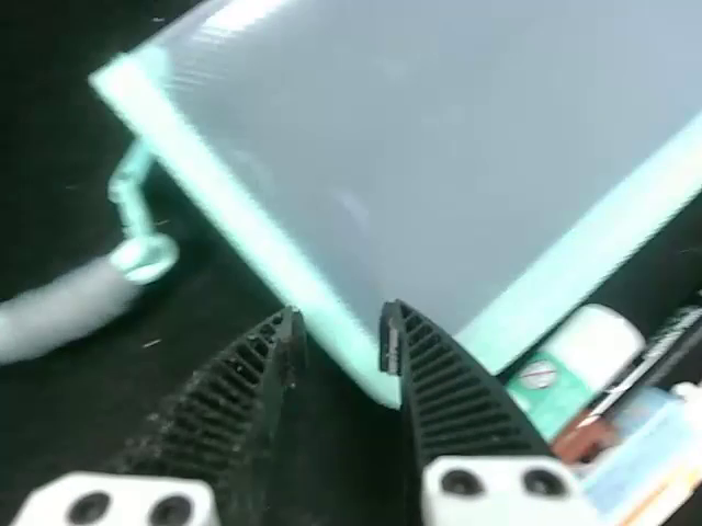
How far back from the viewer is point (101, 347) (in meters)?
0.139

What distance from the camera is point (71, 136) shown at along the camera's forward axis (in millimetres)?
136

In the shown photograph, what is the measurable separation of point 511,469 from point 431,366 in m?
0.029

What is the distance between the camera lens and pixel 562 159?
0.158 metres

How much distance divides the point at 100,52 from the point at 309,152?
0.063m

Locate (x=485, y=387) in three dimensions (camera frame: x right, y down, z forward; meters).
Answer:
(0.025, 0.024, 0.097)

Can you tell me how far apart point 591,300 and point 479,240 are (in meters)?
0.042

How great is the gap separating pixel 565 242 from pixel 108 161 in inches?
5.46

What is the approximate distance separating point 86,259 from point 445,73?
11.8cm

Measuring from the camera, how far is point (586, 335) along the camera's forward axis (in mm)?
155

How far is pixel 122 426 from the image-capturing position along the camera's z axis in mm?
142

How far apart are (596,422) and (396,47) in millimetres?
134

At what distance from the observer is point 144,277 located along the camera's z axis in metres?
0.137

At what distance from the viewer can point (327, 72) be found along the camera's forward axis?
14.8cm

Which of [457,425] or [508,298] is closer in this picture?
[457,425]

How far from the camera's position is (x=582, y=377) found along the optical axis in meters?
0.152

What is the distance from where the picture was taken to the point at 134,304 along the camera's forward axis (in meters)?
0.140

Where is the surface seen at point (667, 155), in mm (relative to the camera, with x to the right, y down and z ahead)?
(100, -35, 160)

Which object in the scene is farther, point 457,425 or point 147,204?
point 147,204

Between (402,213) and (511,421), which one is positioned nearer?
(511,421)

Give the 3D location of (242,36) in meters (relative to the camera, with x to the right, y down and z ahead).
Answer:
(-0.034, -0.066, 0.144)
